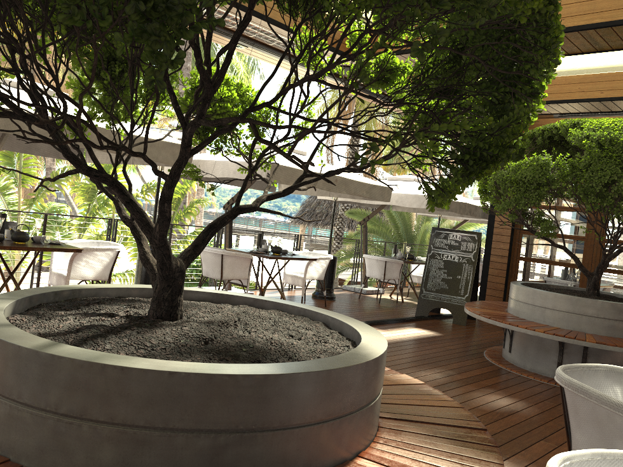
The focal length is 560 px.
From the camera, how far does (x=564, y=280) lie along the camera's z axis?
9.06 m

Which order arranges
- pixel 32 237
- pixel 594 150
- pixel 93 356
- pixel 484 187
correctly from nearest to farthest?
pixel 93 356, pixel 594 150, pixel 32 237, pixel 484 187

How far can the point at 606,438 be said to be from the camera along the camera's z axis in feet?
7.31

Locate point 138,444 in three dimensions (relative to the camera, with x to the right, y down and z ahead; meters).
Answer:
(-0.48, 0.58, 1.57)

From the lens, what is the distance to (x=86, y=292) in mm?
2731

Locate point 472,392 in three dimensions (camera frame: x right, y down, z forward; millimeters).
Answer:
(1358, 1349, 4792)

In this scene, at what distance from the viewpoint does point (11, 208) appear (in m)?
12.1

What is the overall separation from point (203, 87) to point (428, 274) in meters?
7.20

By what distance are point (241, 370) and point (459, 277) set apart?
727 cm

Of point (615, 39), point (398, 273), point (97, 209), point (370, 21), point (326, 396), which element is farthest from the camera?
point (97, 209)

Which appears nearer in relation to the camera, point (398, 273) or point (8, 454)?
point (8, 454)

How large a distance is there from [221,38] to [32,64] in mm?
3186

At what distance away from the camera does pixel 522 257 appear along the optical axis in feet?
31.3

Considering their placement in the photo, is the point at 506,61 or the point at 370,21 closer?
the point at 506,61

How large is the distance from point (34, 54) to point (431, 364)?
5.04 metres

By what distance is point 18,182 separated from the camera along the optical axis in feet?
39.5

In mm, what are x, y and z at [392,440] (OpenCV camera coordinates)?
(302, 771, 2115)

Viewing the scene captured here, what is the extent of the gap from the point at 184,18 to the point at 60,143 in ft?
1.77

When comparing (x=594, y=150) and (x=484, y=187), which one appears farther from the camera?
(x=484, y=187)

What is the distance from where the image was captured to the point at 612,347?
4.93 m

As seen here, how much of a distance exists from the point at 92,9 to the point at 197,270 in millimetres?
13483

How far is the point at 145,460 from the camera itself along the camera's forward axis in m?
1.57

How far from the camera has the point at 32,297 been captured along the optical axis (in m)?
2.41
